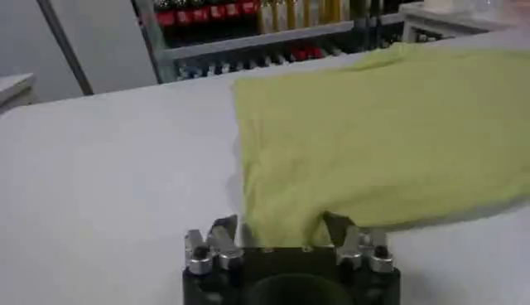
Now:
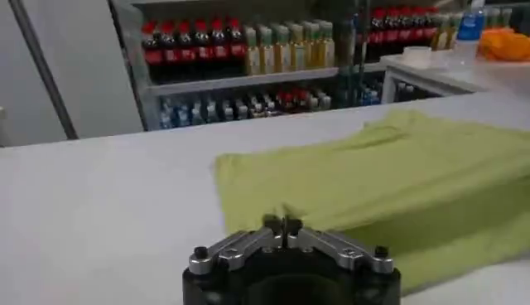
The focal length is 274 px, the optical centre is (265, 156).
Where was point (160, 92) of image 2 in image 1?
[175, 55]
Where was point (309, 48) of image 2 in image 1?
[323, 1]
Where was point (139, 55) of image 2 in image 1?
[152, 18]
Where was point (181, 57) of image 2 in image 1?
[194, 18]
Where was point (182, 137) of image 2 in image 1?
[199, 87]
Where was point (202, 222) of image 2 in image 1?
[221, 148]
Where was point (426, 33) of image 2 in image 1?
out of view
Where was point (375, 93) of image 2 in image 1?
hidden
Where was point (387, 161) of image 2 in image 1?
[397, 94]
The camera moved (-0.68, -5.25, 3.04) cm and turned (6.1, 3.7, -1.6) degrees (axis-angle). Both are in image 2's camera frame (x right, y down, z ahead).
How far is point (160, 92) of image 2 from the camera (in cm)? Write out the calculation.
Match in image 1: (175, 55)
Lens distortion: small
Without the rotation = (175, 55) rotated by (-6.1, -3.7, 1.6) degrees = (161, 82)
Shift in y = 82 − 92 = -10 px
Pixels from centre = 82 − 156 = -74 px
Depth = (focal length × move down − pixels from centre × move ahead) / shift = (274 × (-5.25) − (-74) × 3.04) / (-10) = (-1438.5 − (-224.96)) / (-10) = -1213.54 / (-10) = 121.4 cm
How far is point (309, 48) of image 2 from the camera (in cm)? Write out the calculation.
Match in image 1: (323, 1)
Lens distortion: small
Without the rotation = (323, 1) rotated by (-6.1, -3.7, 1.6) degrees = (306, 40)
Shift in y = 40 − 48 = -8 px, too small to triangulate
Estimated depth ≈ 127.9 cm
